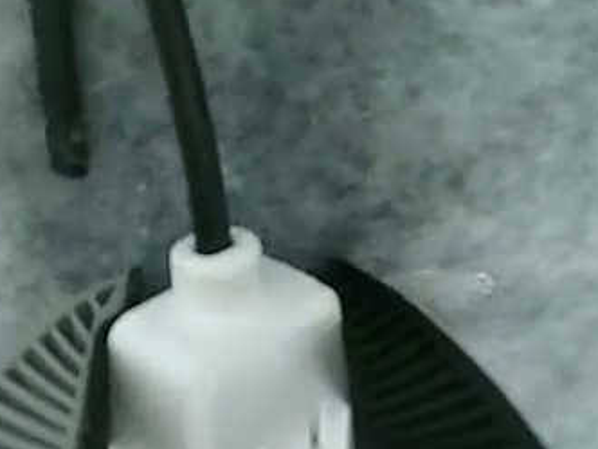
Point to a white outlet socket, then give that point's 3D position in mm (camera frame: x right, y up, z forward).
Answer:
(233, 413), at (-8, -21, 94)

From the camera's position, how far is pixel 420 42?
10.7 centimetres

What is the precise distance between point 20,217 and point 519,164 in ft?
0.233

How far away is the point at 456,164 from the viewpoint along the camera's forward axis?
0.116m

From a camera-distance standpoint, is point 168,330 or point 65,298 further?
point 65,298

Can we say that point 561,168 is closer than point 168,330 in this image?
No

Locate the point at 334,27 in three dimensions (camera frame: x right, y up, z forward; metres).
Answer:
(0.005, 0.026, 0.106)

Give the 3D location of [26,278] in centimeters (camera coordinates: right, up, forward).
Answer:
(-4.0, -0.8, 11.8)

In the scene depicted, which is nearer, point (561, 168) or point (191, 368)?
point (191, 368)

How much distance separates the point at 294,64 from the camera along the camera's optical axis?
4.23 inches

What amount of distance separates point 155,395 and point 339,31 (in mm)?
51

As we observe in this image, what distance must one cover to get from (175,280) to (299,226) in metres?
0.026

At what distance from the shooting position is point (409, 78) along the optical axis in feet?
0.360

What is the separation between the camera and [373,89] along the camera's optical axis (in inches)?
4.33

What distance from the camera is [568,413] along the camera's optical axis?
5.45 inches

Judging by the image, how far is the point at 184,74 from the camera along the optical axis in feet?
0.299

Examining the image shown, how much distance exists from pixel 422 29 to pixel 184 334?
0.050 m

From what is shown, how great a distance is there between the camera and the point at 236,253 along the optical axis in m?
0.097
